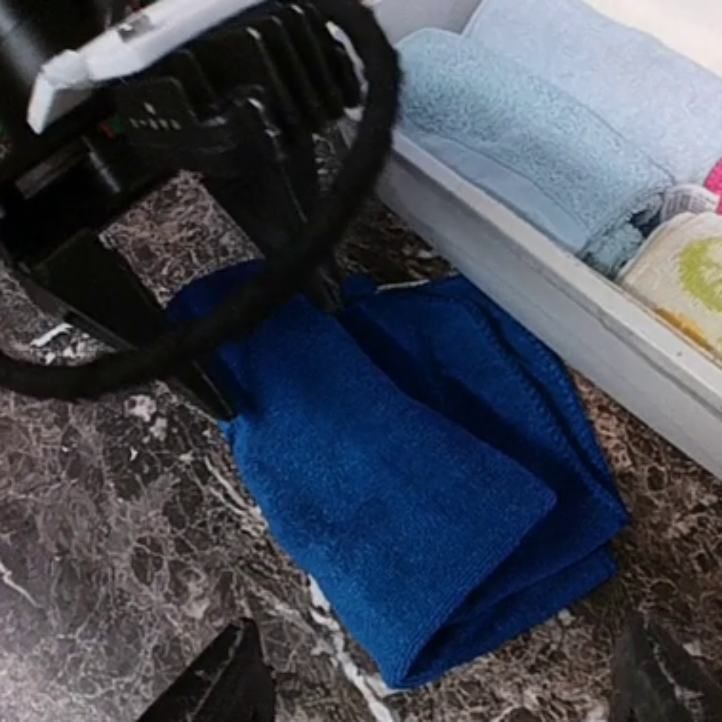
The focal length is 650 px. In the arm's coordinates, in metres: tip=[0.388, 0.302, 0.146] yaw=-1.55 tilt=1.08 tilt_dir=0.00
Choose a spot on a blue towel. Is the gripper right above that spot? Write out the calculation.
Blue towel: pixel (421, 461)
Spot straight below the gripper: (433, 699)
Gap right in the picture ≈ -0.004 m
Gap up in the picture ≈ 0.069 m
Picture right, in the arm's axes = (cos(yaw), sin(yaw)) = (cos(-1.55), sin(-1.55)) = (0.021, -1.000)
Picture up, in the arm's axes = (-sin(yaw), cos(yaw)) = (1.000, 0.021)
Move = gap right · picture right + gap up · picture up = -0.004 · (0.021, -1.000) + 0.069 · (1.000, 0.021) = (0.069, 0.005) m
New position = tip + move = (0.388, 0.302) + (0.069, 0.005) = (0.457, 0.307) m
Distance to move = √(0.069² + 0.005²) = 0.069 m
Lined up (within 0.02 m)? 0.069 ≥ 0.02, so no
